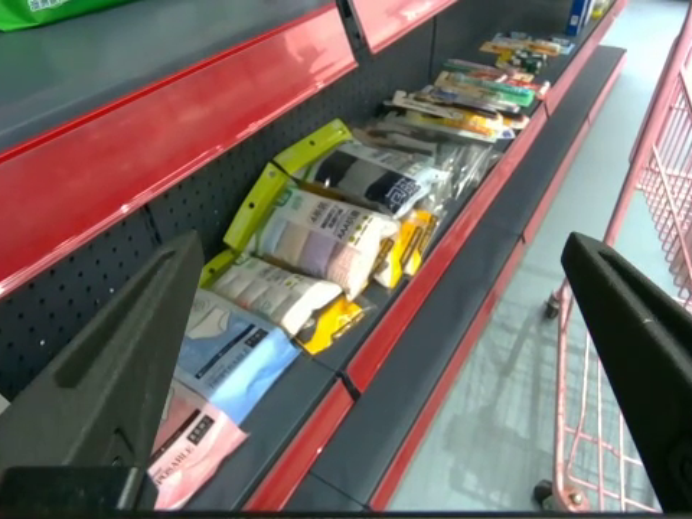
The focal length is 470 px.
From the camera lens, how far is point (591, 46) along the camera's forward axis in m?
1.347

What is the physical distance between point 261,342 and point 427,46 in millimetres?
884

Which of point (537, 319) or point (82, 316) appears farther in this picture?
point (537, 319)

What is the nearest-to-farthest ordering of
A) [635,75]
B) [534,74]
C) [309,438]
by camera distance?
[309,438] → [534,74] → [635,75]

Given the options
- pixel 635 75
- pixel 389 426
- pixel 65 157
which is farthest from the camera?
pixel 635 75

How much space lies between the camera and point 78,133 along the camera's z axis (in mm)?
177

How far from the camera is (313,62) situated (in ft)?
0.891

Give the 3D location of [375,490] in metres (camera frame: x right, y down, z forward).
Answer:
(0.052, 0.416, 0.843)

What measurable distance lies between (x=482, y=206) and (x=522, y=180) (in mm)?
655

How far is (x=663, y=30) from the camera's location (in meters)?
2.567

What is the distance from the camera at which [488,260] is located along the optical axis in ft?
3.976

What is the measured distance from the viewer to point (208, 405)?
50.3 cm

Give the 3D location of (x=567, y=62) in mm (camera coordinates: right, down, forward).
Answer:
(567, -505, 1224)

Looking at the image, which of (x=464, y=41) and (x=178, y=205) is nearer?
(x=178, y=205)

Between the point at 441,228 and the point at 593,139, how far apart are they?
4.551ft

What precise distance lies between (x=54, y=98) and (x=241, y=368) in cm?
40.1

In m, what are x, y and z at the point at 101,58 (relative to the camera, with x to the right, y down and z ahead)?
(-0.106, -0.087, 0.206)

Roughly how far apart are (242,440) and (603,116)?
1.997 metres

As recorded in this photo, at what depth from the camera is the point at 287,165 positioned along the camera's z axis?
0.752 m

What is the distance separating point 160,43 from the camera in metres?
0.215

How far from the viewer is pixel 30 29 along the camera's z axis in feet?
0.829

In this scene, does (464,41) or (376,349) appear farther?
(464,41)

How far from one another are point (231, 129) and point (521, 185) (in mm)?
1321
